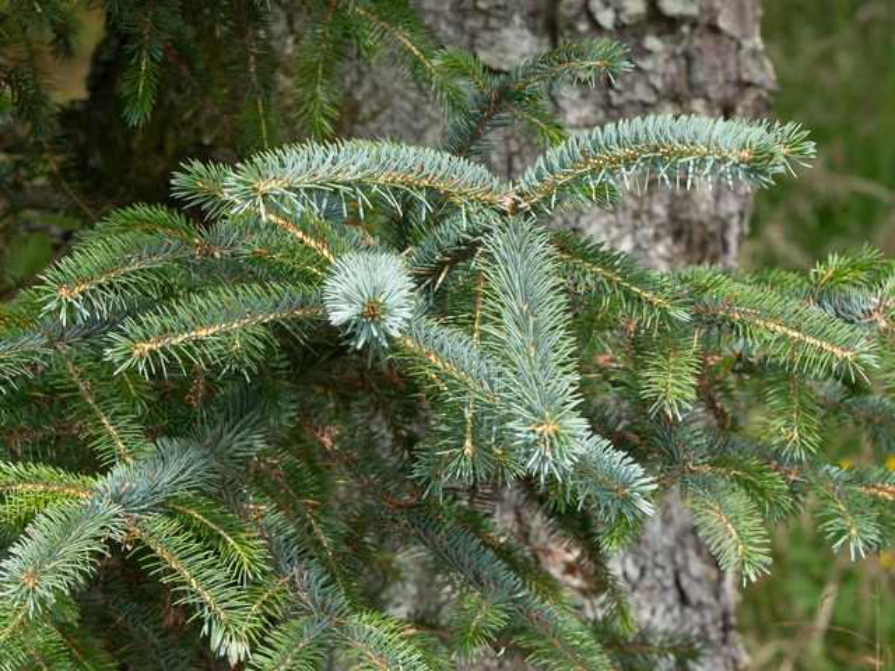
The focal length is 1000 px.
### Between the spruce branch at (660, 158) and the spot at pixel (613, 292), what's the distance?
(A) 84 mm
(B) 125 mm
(A)

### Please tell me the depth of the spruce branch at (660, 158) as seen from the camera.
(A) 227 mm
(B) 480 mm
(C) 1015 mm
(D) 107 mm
(B)

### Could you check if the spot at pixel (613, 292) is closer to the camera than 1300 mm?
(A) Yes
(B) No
(A)

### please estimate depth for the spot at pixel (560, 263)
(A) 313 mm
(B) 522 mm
(B)

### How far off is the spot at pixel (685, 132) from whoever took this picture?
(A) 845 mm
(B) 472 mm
(B)

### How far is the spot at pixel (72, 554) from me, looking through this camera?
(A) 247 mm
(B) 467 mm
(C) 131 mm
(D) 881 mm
(B)

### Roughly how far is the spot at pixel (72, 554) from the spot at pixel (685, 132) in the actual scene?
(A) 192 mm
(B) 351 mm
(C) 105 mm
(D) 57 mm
(B)

